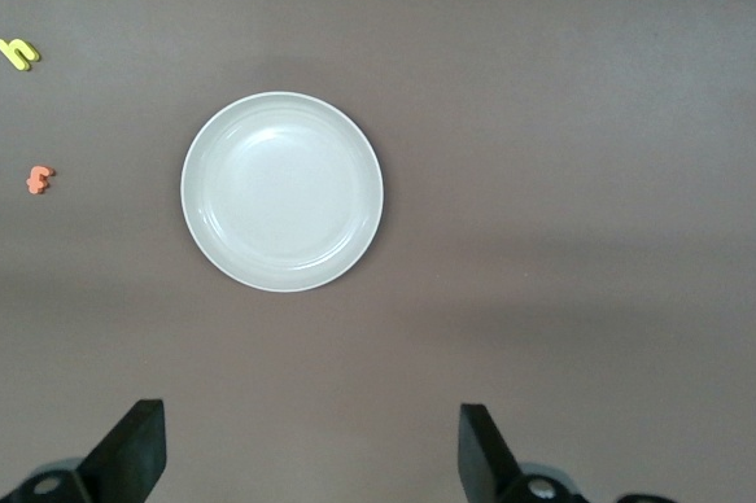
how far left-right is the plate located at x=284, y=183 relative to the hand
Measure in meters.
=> Left by 0.052m.
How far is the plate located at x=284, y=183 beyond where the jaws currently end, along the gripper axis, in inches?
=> Approximately 14.1in.
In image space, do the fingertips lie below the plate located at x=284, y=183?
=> Yes.
